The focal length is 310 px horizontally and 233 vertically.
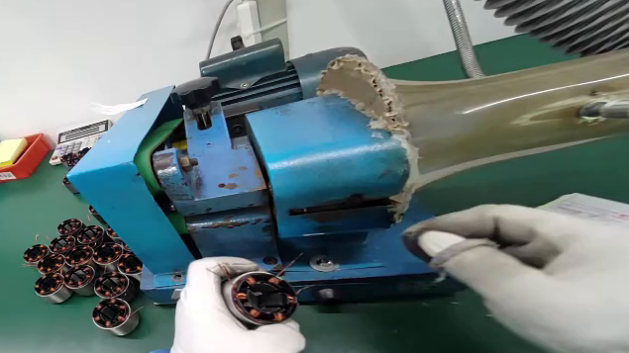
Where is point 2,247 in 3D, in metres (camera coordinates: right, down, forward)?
(-0.530, 0.161, 0.399)

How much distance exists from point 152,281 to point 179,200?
0.143 meters

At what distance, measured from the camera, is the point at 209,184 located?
0.243 meters

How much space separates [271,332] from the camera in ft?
0.623

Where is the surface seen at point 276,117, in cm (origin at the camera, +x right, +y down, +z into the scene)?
(-2.9, -6.6, 30.5)

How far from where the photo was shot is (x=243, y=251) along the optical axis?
0.964ft

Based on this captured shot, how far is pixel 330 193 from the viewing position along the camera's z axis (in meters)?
0.247

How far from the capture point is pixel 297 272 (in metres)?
0.309

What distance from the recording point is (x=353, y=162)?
0.238 m

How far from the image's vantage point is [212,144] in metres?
0.289

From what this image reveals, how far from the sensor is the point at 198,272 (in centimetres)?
20.3

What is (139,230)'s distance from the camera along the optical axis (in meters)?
0.227

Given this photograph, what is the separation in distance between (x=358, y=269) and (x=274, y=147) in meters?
0.163

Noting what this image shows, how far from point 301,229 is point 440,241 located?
0.252 ft

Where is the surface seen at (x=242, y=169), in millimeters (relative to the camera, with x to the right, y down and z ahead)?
(-46, -10, 255)
